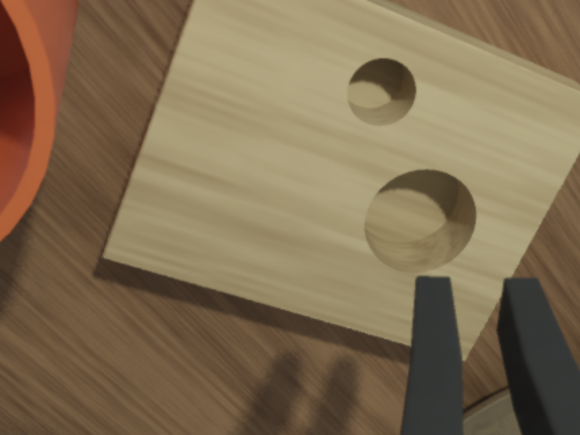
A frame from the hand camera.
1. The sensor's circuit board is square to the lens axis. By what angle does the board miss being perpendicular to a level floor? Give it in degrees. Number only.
64
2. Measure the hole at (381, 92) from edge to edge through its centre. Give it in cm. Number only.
1.9
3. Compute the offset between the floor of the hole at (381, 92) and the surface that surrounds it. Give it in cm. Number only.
1.6
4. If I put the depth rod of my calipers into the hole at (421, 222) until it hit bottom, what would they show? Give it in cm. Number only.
2.0
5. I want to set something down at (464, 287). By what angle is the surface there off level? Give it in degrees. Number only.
0
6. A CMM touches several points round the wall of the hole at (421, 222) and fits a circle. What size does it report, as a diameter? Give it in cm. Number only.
3.3
